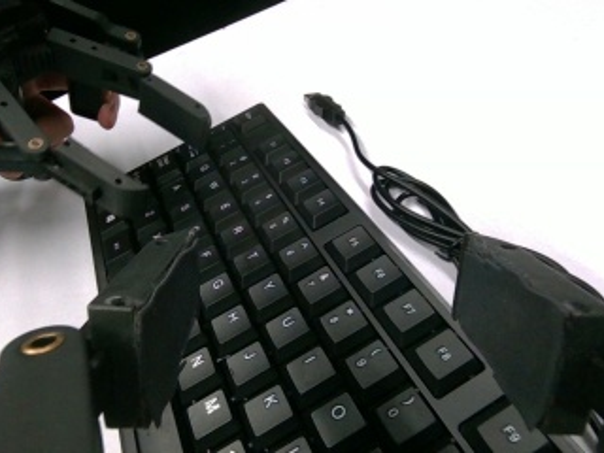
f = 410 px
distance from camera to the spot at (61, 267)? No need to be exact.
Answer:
~232 mm
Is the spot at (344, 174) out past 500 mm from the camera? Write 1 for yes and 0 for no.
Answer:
0
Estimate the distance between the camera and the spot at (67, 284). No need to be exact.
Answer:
~222 mm
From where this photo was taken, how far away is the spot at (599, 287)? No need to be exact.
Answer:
~163 mm
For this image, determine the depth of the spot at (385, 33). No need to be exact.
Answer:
~329 mm
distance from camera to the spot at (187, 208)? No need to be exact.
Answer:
~215 mm
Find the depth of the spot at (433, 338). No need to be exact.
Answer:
~140 mm
